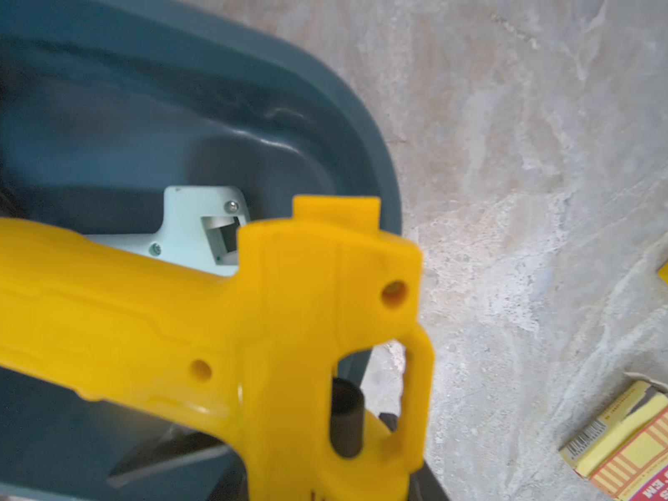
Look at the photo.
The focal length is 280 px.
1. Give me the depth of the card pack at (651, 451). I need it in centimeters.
16.8 centimeters
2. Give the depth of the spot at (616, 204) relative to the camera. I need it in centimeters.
15.7 centimeters
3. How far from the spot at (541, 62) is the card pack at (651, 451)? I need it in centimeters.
21.7 centimeters
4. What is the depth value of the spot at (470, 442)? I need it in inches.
7.3 inches
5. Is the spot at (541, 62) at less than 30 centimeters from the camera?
yes
